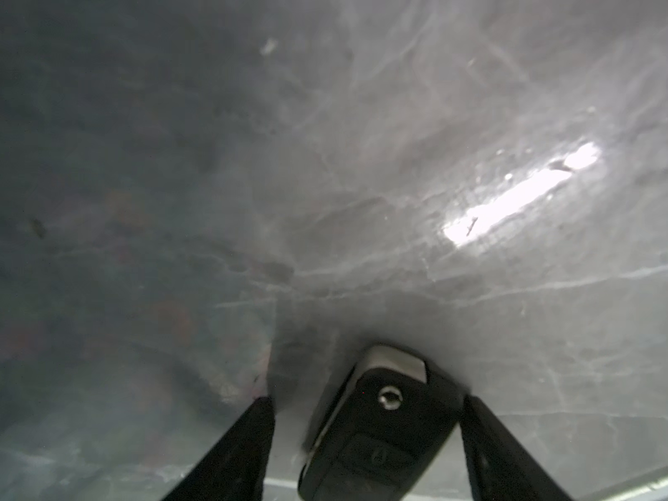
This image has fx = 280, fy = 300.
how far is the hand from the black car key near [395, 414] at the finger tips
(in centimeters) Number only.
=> 2.1
